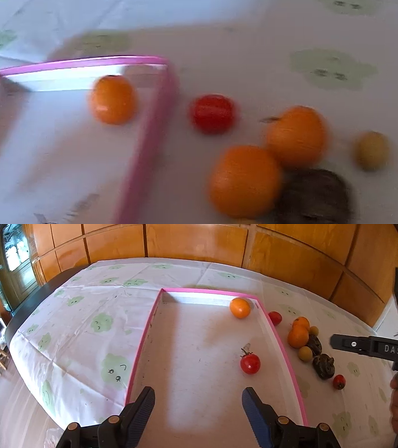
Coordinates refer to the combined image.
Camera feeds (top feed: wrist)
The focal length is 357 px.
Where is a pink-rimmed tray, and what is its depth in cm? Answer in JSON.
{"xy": [142, 167], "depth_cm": 21.4}
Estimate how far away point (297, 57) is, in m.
0.26
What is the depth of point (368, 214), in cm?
18.3
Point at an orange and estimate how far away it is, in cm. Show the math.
Position in the image: (114, 98)
Edge pixels: (114, 75), (114, 125)
Apparent size = 125 − 75 = 50 px
True size ≈ 3.5 cm
Distance = focal length × true size / apparent size = 357 × 3.5 / 50 = 25.0 cm
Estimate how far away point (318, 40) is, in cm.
26.5
